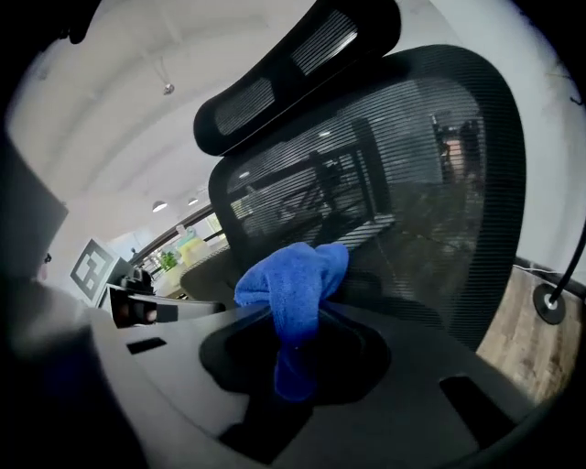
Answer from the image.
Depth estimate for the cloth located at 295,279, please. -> ~8.4 centimetres
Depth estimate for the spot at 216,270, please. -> ~39.5 centimetres
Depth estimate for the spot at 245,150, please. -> ~21.8 centimetres
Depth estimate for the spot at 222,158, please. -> ~25.4 centimetres
